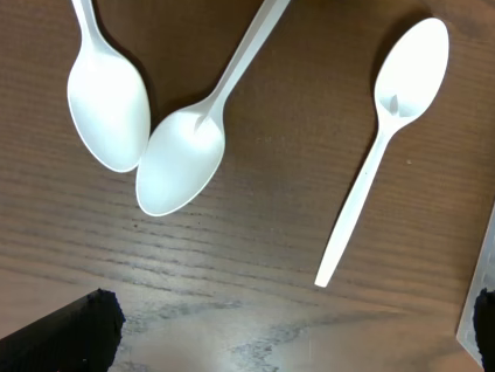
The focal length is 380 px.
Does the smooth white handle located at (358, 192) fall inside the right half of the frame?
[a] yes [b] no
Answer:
a
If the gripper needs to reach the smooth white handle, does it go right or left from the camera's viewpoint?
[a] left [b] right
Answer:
b
